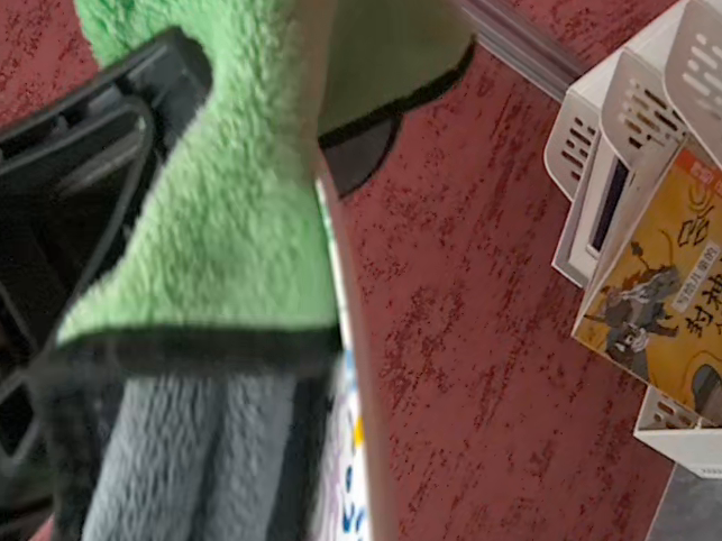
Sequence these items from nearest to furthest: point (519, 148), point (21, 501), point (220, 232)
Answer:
point (220, 232) < point (21, 501) < point (519, 148)

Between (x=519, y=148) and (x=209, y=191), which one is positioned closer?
(x=209, y=191)

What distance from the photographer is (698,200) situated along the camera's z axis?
57.6 centimetres

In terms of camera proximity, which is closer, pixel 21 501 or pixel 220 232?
pixel 220 232

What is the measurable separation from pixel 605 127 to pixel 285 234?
1.888 feet

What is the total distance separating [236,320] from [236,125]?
0.096 ft

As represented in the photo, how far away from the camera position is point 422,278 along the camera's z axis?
0.765m

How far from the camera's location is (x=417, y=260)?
767mm

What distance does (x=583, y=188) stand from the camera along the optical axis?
663 mm

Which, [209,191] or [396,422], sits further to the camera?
[396,422]

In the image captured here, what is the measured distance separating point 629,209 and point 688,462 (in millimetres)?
252

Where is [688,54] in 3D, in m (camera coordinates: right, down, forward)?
(0.248, -0.150, 0.575)

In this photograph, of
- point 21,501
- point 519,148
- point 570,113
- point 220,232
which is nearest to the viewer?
point 220,232

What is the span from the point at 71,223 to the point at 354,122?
0.213 feet

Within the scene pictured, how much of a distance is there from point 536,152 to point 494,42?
0.113m

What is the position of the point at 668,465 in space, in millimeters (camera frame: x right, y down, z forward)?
(341, 201, 803)

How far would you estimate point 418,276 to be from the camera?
765mm

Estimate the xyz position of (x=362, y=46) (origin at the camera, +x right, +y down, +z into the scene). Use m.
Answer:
(0.001, -0.040, 0.151)

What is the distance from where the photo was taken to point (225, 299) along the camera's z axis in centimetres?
11.9

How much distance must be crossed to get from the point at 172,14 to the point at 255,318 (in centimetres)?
5.5

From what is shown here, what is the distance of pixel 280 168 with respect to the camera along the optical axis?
12.3 centimetres

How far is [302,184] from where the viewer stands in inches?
4.86

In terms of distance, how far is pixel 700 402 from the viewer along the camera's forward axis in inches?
23.63
